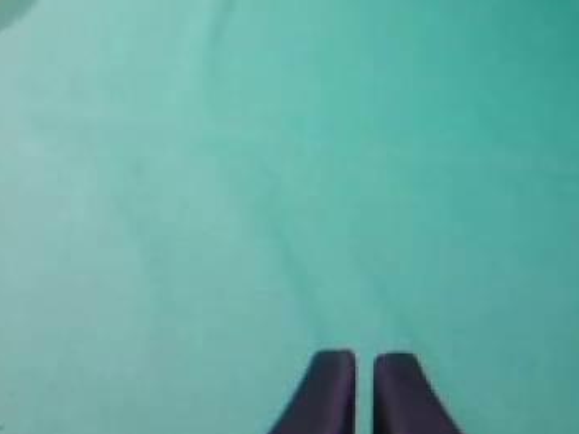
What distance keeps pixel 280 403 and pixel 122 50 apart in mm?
250

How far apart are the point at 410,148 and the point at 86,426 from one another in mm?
202

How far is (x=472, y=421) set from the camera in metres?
0.278

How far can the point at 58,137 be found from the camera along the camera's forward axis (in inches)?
15.45

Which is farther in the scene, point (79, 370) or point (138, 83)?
point (138, 83)

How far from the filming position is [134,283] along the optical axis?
322mm

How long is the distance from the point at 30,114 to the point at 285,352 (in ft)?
0.628

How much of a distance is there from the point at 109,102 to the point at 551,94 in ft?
0.779

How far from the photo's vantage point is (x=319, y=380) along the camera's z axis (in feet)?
0.347

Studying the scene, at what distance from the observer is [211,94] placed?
0.426 m

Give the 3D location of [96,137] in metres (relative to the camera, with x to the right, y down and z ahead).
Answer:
(-0.091, -0.038, 0.394)

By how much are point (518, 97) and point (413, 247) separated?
0.468 feet

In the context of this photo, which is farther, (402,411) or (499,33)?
(499,33)

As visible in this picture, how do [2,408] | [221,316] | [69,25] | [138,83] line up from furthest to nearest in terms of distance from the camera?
1. [69,25]
2. [138,83]
3. [221,316]
4. [2,408]

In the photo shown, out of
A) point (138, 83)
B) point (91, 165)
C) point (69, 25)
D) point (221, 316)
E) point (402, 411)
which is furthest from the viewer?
point (69, 25)

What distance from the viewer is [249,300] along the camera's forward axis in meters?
0.317

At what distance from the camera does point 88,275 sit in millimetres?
325

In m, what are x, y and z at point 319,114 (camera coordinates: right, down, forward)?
(0.016, -0.053, 0.416)

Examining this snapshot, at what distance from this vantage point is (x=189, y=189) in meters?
0.367

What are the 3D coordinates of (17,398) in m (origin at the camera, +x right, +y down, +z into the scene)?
(-0.089, 0.060, 0.281)

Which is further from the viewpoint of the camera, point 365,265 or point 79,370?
point 365,265

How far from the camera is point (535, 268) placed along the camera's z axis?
1.097ft

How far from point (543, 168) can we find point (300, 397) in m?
0.314
